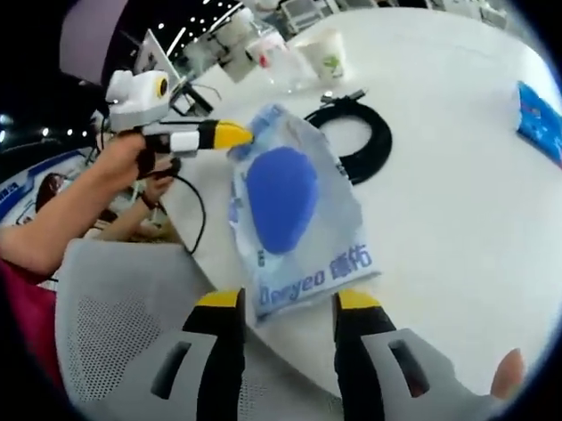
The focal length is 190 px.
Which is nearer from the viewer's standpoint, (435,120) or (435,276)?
(435,276)

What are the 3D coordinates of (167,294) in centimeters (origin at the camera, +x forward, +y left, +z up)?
(17.4, 13.1, -9.7)

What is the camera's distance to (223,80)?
1.547m

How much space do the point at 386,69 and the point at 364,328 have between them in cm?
31.8

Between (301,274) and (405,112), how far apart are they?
0.195m

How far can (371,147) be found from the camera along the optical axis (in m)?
0.150

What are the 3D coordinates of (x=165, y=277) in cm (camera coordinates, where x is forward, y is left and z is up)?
(19.2, 14.4, -8.3)

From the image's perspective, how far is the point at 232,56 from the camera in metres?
3.504

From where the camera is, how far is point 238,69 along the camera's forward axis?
130.11 inches

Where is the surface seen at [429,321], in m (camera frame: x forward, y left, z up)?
(0.079, -0.098, -0.075)

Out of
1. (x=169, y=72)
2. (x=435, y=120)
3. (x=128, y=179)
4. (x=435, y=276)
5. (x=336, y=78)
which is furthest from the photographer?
(x=169, y=72)

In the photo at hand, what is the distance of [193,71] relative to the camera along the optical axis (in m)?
3.288

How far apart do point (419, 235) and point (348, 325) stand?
88mm

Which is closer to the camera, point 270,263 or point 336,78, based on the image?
point 270,263

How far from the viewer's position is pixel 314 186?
145 millimetres

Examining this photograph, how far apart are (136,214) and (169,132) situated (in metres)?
0.375

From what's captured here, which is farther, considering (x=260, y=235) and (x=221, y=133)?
(x=221, y=133)

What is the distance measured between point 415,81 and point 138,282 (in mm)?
429

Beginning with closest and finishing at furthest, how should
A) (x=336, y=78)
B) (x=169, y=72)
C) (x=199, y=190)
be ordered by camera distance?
(x=336, y=78) → (x=199, y=190) → (x=169, y=72)

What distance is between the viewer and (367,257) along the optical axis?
101 millimetres

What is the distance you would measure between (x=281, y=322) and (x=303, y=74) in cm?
35.3

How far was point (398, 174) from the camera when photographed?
0.443ft

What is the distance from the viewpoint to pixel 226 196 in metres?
0.245
